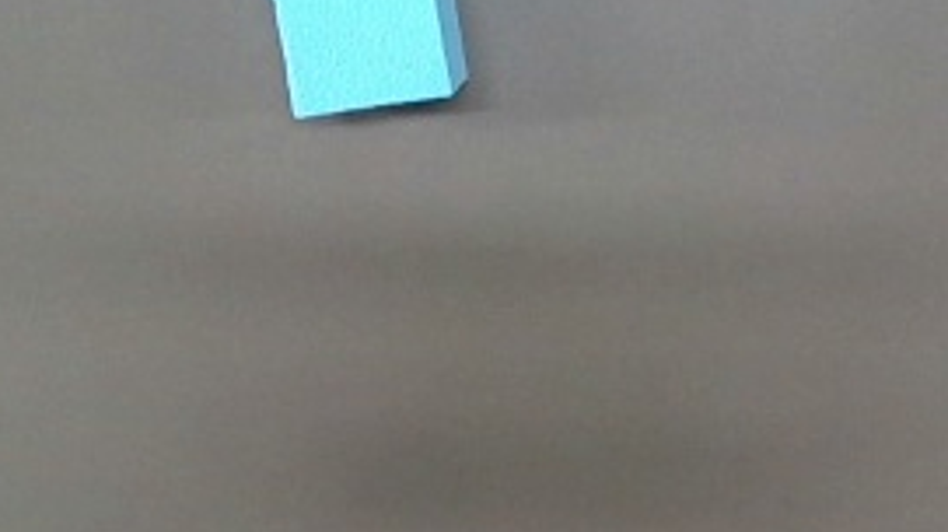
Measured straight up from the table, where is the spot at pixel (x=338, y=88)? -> 0.050m
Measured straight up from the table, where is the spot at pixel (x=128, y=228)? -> 0.000m
